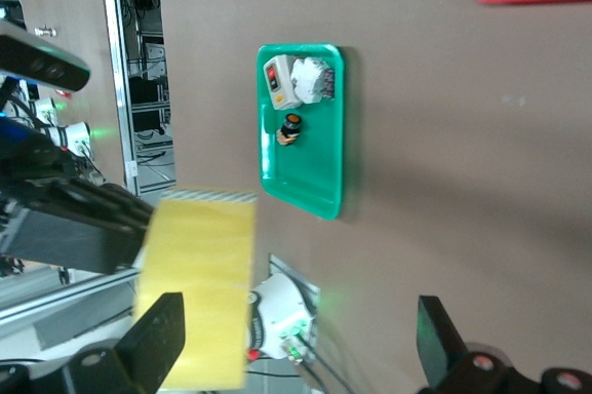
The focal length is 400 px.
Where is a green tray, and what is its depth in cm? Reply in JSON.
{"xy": [300, 172], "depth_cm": 86.5}
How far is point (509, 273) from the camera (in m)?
0.555
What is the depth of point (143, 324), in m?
0.124
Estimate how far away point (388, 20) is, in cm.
63.3
